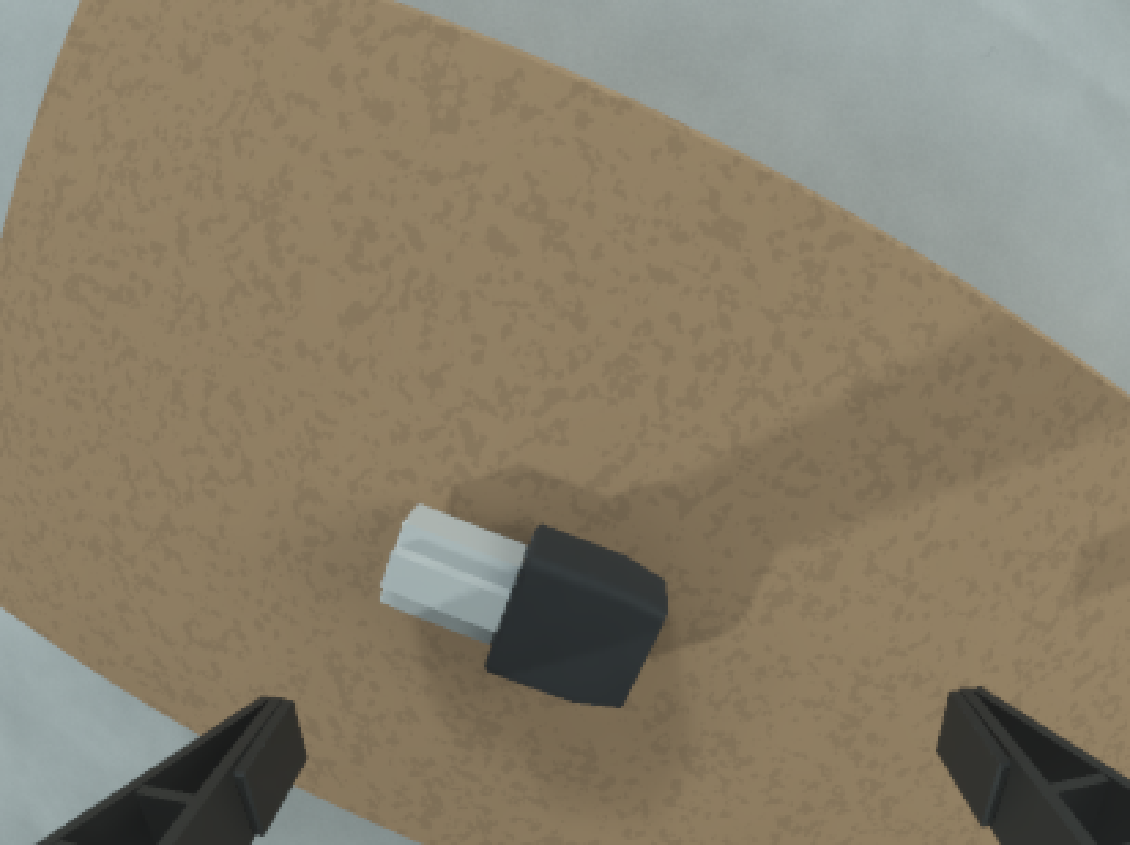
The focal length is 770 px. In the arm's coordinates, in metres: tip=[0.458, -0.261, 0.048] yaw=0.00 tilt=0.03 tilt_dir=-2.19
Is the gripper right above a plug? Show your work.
Plug: at (532, 608)
Where the gripper would land: (622, 699)
Offset right in the image ≈ -0.011 m
Offset up in the image ≈ 0.013 m
Image right, in the arm's axes = (cos(yaw), sin(yaw)) = (cos(0.00), sin(0.00)) = (1.000, 0.000)
Image up, in the arm's axes = (-sin(yaw), cos(yaw)) = (0.000, 1.000)
Move = offset right × image right + offset up × image up = -0.011 × (1.000, 0.000) + 0.013 × (0.000, 1.000) = (-0.011, 0.013) m
Goal = tip + move = (0.458, -0.261) + (-0.011, 0.013) = (0.447, -0.248) m
Length of the move = √((-0.011)² + 0.013²) = 0.017 m
Lined up (within 0.02 m)? 0.017 < 0.02, so yes
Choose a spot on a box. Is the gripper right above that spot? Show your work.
Box: at (625, 378)
Where the gripper would land: (622, 699)
Offset right in the image ≈ 0.000 m
Offset up in the image ≈ 0.038 m
Image right, in the arm's axes = (cos(yaw), sin(yaw)) = (cos(0.00), sin(0.00)) = (1.000, 0.000)
Image up, in the arm's axes = (-sin(yaw), cos(yaw)) = (0.000, 1.000)
Move = offset right × image right + offset up × image up = 0.000 × (1.000, 0.000) + 0.038 × (0.000, 1.000) = (0.000, 0.038) m
Goal = tip + move = (0.458, -0.261) + (0.000, 0.038) = (0.458, -0.223) m
Length of the move = √(0.000² + 0.038²) = 0.038 m
Lined up (within 0.02 m)? 0.038 ≥ 0.02, so no
